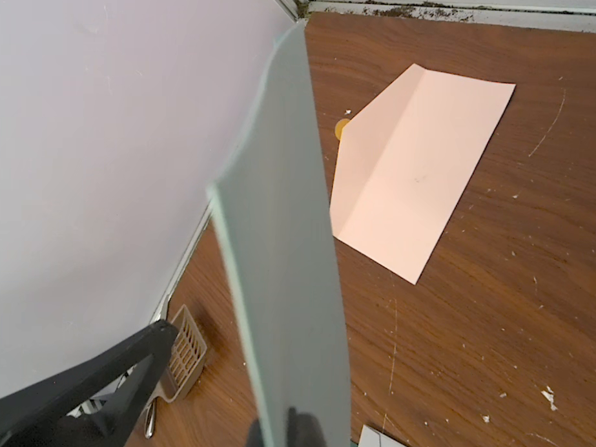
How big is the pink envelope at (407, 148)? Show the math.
Actual size ≈ 23.6 cm
Edge pixels: (357, 250), (446, 73)
Apparent size = √((446 - 357)² + (250 - 73)²) = 198 px
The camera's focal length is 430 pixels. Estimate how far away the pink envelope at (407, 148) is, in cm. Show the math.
Distance from the camera = focal length · actual size / apparent size = 430 · 23.6 / 198 = 51.3 cm
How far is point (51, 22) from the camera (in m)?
0.540
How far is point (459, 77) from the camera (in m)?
0.535
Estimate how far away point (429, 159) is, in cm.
51.6
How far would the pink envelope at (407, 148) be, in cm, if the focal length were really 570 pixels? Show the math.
Distance from the camera = focal length · actual size / apparent size = 570 · 23.6 / 198 = 67.9 cm
